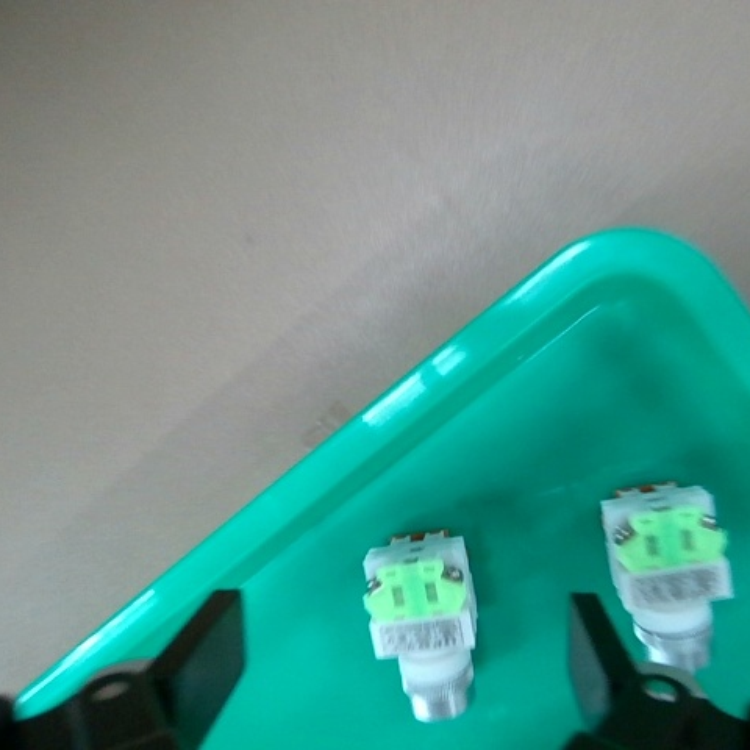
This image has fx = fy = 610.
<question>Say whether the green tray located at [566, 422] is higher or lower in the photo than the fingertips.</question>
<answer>higher</answer>
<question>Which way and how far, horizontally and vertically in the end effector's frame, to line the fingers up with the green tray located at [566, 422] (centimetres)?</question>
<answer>right 5.6 centimetres; up 4.1 centimetres</answer>
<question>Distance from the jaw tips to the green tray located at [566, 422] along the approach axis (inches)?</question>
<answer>2.7 inches</answer>
